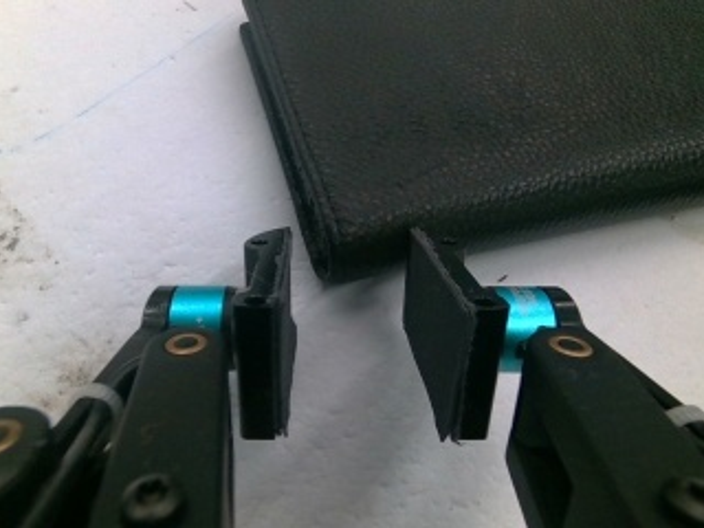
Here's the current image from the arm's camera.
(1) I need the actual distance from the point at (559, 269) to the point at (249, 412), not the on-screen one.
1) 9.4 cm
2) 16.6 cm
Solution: 1
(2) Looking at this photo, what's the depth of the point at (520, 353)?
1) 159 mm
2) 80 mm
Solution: 2
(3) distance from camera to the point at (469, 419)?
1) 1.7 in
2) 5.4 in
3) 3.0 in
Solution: 3
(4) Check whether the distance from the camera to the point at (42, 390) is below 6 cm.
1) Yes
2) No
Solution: 2
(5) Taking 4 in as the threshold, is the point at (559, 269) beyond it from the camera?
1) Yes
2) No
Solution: 1
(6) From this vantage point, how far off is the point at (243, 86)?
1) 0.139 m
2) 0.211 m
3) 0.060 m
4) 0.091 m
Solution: 1
